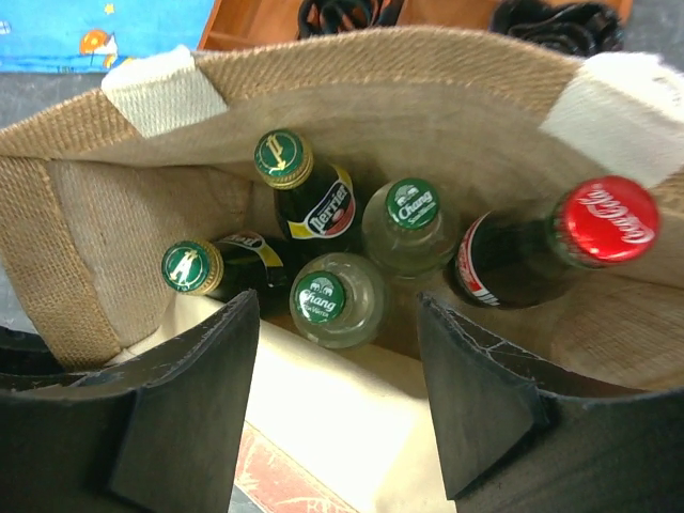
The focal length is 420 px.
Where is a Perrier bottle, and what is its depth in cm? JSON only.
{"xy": [319, 208], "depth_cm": 24.7}
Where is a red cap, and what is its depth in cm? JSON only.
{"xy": [609, 219], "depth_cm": 12.1}
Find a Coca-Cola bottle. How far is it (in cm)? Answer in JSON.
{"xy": [524, 253], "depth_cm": 18.2}
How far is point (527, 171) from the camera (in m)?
0.190
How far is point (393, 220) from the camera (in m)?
0.208
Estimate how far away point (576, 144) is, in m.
0.136
